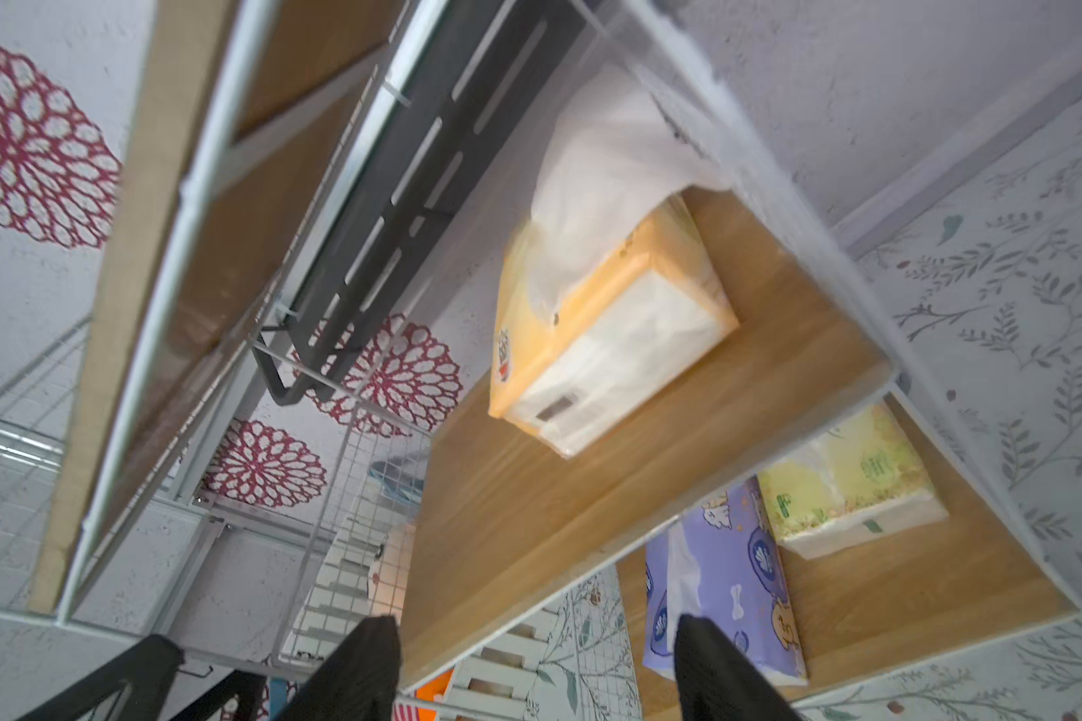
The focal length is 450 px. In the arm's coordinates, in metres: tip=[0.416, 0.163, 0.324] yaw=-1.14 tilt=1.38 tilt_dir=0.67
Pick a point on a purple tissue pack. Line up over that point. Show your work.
Purple tissue pack: pixel (719, 541)
Where the gripper would land: below the picture
Error right in the picture ~ -0.076 m
Error up in the picture ~ 0.142 m
Picture right, in the arm's axes = (cos(yaw), sin(yaw)) = (cos(-1.14), sin(-1.14)) = (0.418, -0.909)
Picture up, in the arm's axes = (-sin(yaw), cos(yaw)) = (0.909, 0.418)
Move = error right * picture right + error up * picture up = -0.076 * (0.418, -0.909) + 0.142 * (0.909, 0.418) = (0.097, 0.128) m
Goal = tip + move = (0.416, 0.163) + (0.097, 0.128) = (0.513, 0.291) m
Distance to move = sqrt(0.097**2 + 0.128**2) = 0.161 m
Lined up before moving (within 0.02 m)? 0.161 >= 0.02, so no
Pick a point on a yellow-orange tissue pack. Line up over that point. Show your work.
Yellow-orange tissue pack: pixel (582, 364)
Where the gripper would land: below the picture
Error right in the picture ~ 0.002 m
Error up in the picture ~ 0.100 m
Picture right, in the arm's axes = (cos(yaw), sin(yaw)) = (cos(-1.14), sin(-1.14)) = (0.418, -0.909)
Picture up, in the arm's axes = (-sin(yaw), cos(yaw)) = (0.909, 0.418)
Move = error right * picture right + error up * picture up = 0.002 * (0.418, -0.909) + 0.100 * (0.909, 0.418) = (0.092, 0.040) m
Goal = tip + move = (0.416, 0.163) + (0.092, 0.040) = (0.508, 0.203) m
Distance to move = sqrt(0.092**2 + 0.040**2) = 0.100 m
Lined up before moving (within 0.02 m)? 0.100 >= 0.02, so no
